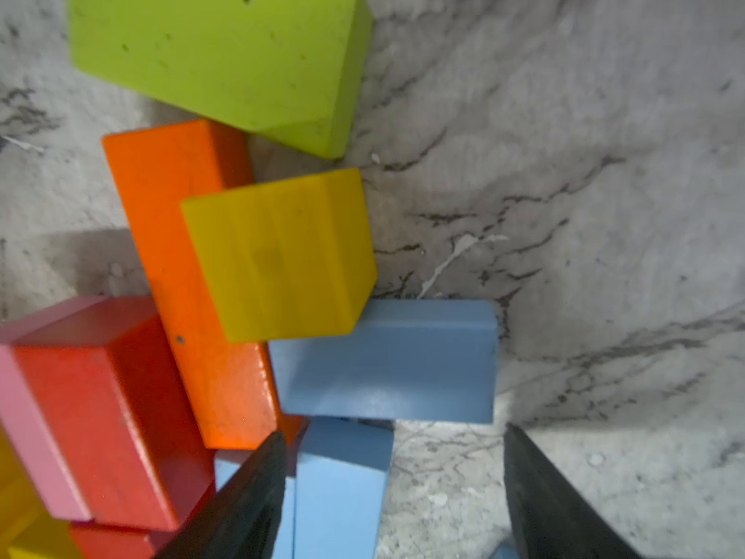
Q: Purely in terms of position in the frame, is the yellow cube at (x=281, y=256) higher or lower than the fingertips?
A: higher
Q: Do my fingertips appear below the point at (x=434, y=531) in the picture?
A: no
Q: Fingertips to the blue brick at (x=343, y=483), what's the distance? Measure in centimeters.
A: 2.1 centimeters
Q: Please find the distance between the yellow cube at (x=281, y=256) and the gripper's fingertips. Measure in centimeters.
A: 6.8 centimeters
